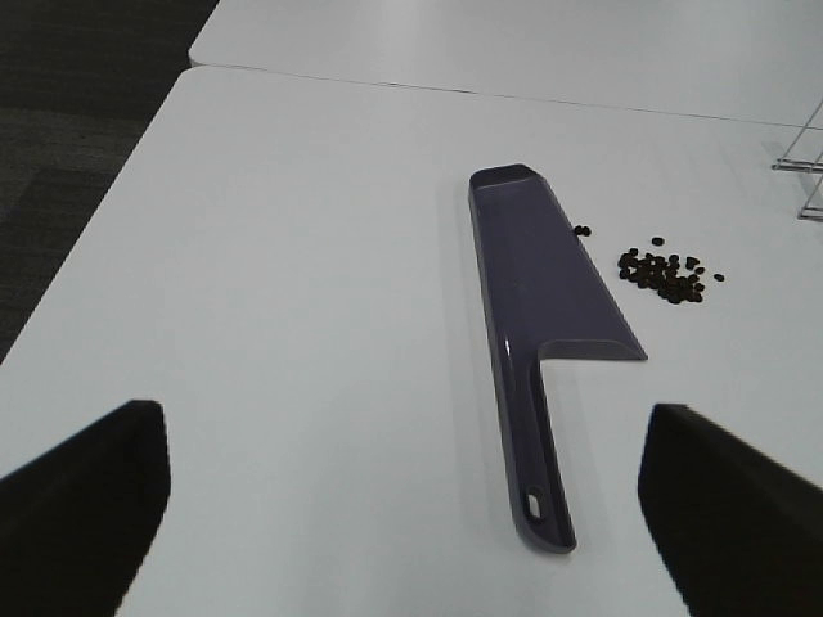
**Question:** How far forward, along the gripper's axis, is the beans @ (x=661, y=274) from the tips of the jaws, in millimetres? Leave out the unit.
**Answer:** 354

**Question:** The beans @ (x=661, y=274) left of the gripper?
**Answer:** nope

